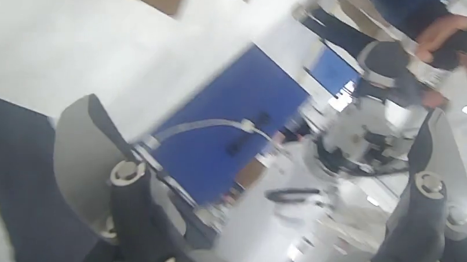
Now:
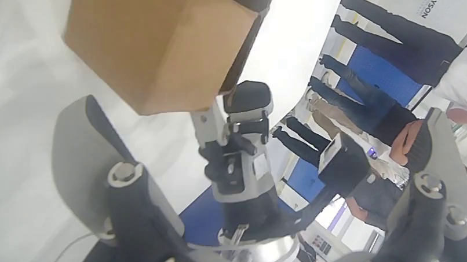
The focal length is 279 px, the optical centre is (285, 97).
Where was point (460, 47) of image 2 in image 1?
out of view
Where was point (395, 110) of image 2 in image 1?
[428, 3]
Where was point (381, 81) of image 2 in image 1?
out of view
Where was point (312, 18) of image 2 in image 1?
out of view
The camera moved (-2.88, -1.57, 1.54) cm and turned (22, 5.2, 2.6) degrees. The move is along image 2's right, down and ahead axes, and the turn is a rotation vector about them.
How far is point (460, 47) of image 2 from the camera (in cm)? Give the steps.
In image 1: out of view, so can't triangulate
Estimated depth ≈ 181.7 cm
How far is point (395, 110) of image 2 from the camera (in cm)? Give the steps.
In image 1: (428, 3)
Lens distortion: small
With the camera's turn undone = (428, 3) rotated by (-22, -5.2, -2.6) degrees = (389, 110)
Parallax in x = 389 − 395 = -6 px, too small to triangulate
Estimated depth ≈ 228.3 cm
